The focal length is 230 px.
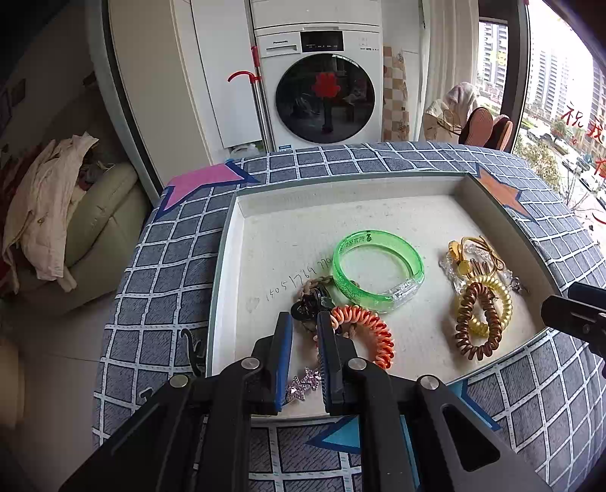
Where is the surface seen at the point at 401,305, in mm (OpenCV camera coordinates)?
(74, 36, 168)

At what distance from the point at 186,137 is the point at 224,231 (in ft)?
2.630

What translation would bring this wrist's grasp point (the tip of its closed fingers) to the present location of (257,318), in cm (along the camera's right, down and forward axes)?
(-3.7, 1.2, 4.5)

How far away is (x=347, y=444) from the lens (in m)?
0.111

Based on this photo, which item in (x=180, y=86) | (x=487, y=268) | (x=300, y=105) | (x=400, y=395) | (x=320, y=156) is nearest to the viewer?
(x=400, y=395)

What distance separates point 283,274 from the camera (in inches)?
7.87

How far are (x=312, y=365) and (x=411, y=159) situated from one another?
1.105ft

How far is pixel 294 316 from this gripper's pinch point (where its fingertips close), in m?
0.028

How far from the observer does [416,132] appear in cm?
118.4

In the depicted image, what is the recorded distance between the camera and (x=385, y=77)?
2.970 feet

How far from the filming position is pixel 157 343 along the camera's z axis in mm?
168

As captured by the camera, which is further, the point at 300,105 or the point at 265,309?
the point at 300,105

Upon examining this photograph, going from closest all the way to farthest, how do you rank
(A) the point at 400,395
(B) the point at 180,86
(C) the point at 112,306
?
(A) the point at 400,395 → (C) the point at 112,306 → (B) the point at 180,86

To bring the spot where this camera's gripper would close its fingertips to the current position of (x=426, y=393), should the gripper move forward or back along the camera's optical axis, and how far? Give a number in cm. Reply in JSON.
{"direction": "back", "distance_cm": 7.3}

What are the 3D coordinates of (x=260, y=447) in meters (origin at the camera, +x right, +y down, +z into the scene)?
(-0.029, 0.122, 0.113)

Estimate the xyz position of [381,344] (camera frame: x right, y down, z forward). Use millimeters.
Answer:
(50, 57, 142)

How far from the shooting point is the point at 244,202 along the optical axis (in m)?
0.242

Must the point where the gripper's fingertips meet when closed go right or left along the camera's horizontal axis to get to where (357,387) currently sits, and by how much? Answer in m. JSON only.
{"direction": "right", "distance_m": 0.018}

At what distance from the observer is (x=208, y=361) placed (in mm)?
124

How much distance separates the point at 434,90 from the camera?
79.0 centimetres

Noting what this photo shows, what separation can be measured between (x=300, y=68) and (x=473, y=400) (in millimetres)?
1208

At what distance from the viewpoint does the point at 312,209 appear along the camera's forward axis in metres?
0.252

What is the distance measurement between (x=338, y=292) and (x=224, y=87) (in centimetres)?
114.9

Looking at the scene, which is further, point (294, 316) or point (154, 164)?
point (154, 164)

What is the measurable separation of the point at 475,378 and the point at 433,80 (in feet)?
4.137

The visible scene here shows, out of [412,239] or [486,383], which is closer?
[486,383]

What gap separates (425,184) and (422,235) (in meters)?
0.078
